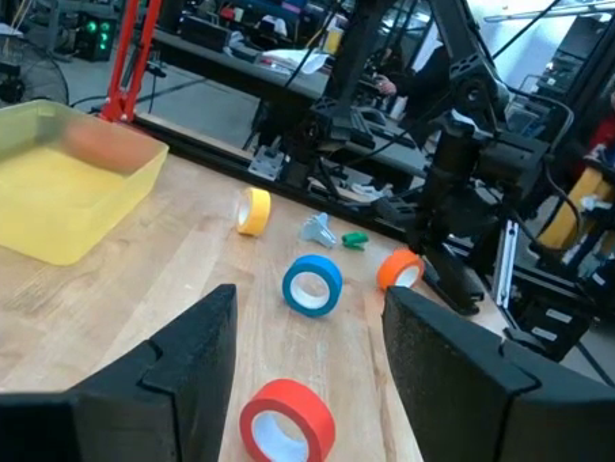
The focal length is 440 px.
Suppose a laser rangefinder on the camera measures both. Which reflection returns sooner, the red roll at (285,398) or the blue tape? Answer: the red roll
With only the camera's flash lighting them and equally reflective surfaces, which should I tell someone will look dimmer, the blue tape or the red roll? Answer: the blue tape
